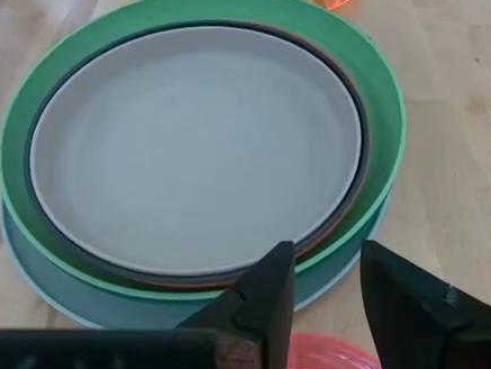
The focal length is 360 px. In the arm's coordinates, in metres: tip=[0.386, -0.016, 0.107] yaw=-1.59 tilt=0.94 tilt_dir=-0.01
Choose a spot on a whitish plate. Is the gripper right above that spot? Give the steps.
Whitish plate: at (199, 145)
Spot straight below the gripper: (311, 335)
Offset right in the picture ≈ -0.069 m
Offset up in the picture ≈ 0.107 m
Picture right, in the arm's axes = (cos(yaw), sin(yaw)) = (cos(-1.59), sin(-1.59)) = (-0.019, -1.000)
Picture up, in the arm's axes = (-sin(yaw), cos(yaw)) = (1.000, -0.019)
Move = offset right * picture right + offset up * picture up = -0.069 * (-0.019, -1.000) + 0.107 * (1.000, -0.019) = (0.108, 0.067) m
Goal = tip + move = (0.386, -0.016) + (0.108, 0.067) = (0.494, 0.051) m
Distance to move = sqrt(0.108^2 + 0.067^2) = 0.127 m
Lined up (within 0.02 m)? 0.127 >= 0.02, so no
